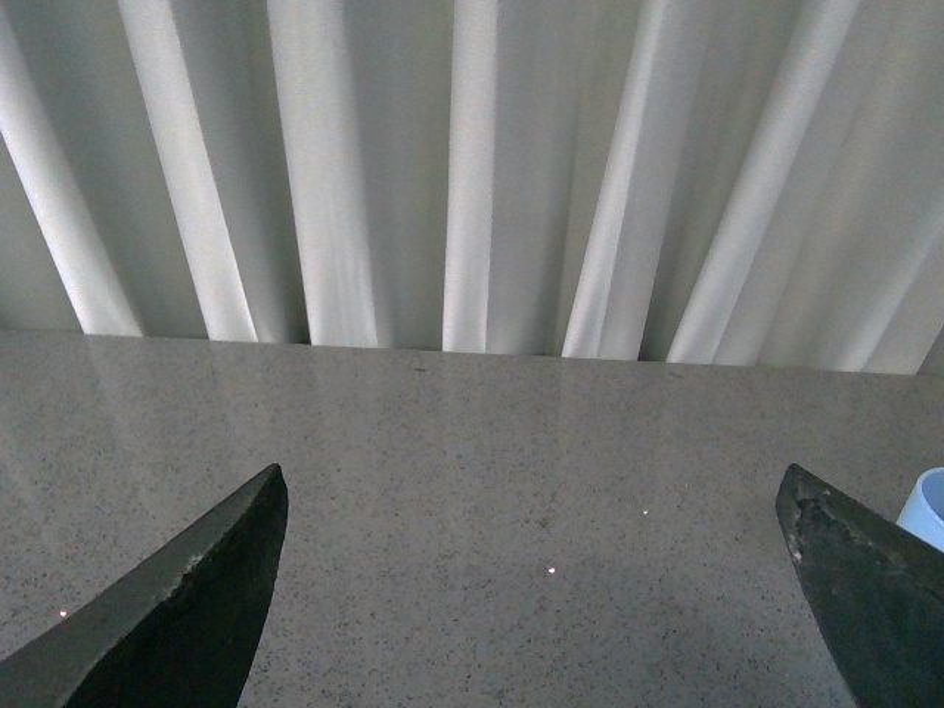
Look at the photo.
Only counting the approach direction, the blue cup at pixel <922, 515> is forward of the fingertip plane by 0.169 metres.
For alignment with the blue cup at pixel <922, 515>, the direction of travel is right.
